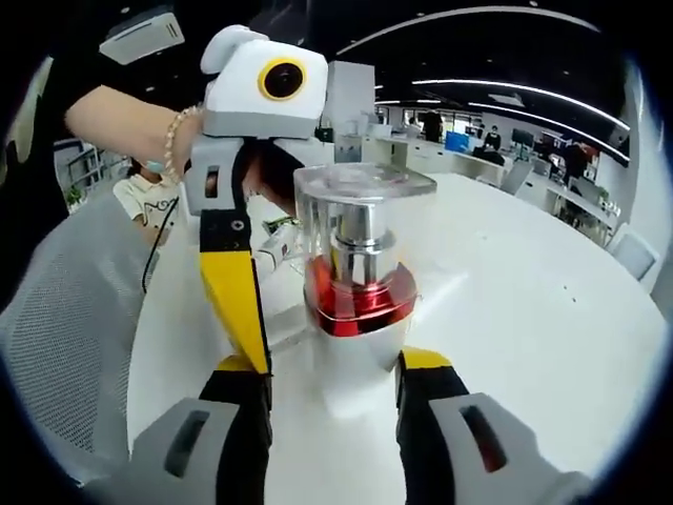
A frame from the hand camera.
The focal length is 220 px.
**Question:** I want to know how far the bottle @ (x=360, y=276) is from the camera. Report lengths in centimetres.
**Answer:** That's 7 centimetres.

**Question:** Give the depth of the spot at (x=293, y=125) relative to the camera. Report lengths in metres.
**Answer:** It's 0.12 metres away.

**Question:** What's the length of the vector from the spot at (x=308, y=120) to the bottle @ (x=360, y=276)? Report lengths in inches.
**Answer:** I get 5 inches.

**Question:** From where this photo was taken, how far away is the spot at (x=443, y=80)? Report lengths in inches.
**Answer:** The camera is 139 inches from the spot at (x=443, y=80).

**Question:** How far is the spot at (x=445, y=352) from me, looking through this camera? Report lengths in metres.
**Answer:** The camera is 0.18 metres from the spot at (x=445, y=352).

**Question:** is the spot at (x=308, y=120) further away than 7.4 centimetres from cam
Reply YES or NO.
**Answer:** YES

